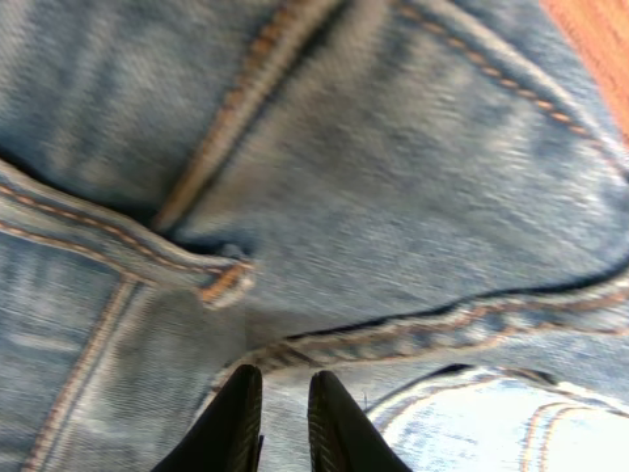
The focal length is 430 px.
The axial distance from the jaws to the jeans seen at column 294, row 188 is 5.0 cm.
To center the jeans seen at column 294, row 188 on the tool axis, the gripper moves 0.2 cm to the right and 2.9 cm up.
